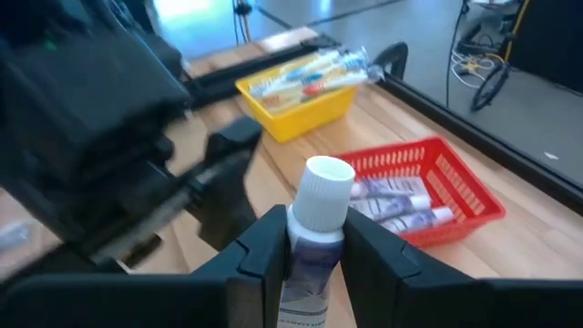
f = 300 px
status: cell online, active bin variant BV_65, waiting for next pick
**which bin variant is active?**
The active bin variant is BV_65.

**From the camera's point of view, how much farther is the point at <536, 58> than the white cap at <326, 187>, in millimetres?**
1725 mm

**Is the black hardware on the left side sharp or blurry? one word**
Blurry

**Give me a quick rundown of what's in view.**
A black gripper is holding a tube with a white cap over a light wooden table. On the table are a red basket with similar tubes in it and a yellow bin full of slim packaged items. Part of a blurry black robot arm shows on the left, and there are cables on the grey floor behind.

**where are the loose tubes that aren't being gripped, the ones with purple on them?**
in the red basket

